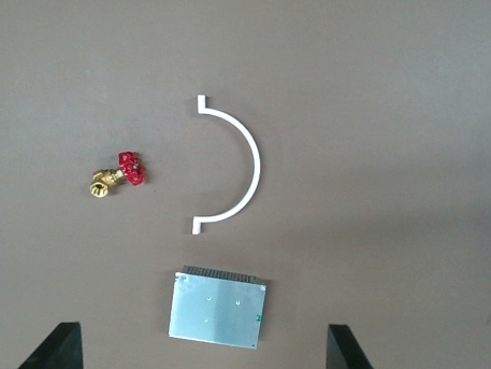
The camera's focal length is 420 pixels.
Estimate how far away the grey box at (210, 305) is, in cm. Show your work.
Physical span ~ 13.0 cm
Opposite edges: (173, 300), (262, 313)
Apparent span = sqrt((262 - 173)**2 + (313 - 300)**2) = 90 px
Distance from the camera = focal length * physical span / apparent span = 420 * 13.0 / 90 = 60.7 cm
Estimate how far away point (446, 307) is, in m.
0.626
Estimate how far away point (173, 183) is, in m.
0.618
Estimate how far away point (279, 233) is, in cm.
62.1
